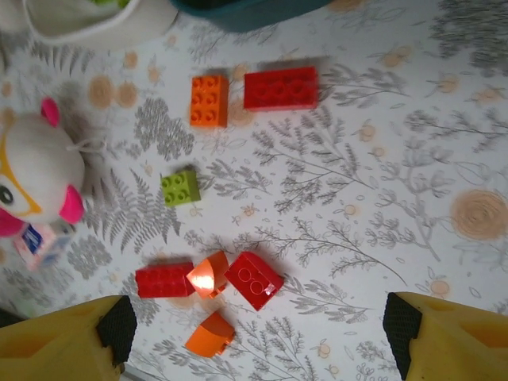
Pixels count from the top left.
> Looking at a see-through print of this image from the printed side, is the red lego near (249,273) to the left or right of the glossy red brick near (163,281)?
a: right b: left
a
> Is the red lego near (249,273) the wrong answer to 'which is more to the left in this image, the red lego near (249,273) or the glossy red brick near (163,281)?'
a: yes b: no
a
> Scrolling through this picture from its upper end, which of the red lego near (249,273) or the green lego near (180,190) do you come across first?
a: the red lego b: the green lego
b
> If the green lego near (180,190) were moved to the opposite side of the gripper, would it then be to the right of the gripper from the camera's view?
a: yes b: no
a
